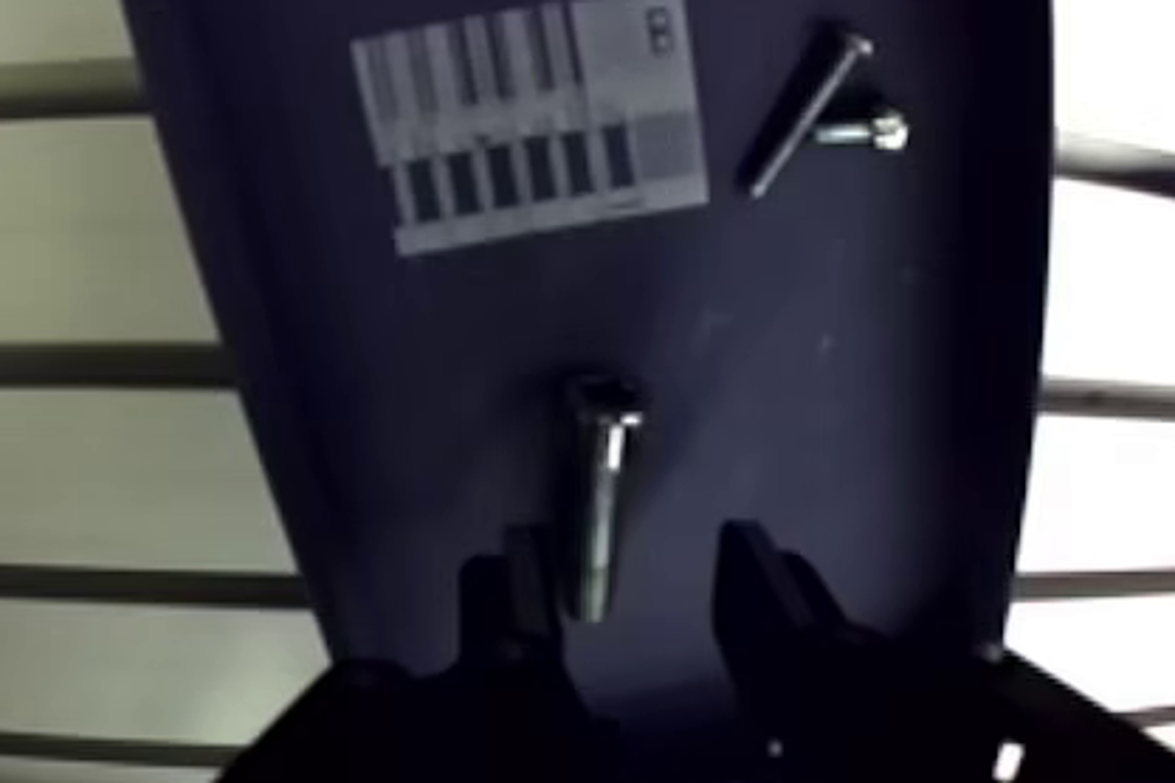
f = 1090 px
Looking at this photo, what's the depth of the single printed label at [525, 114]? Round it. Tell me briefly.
0.16 m.
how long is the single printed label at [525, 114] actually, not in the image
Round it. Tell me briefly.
It comes to about 0.05 m.
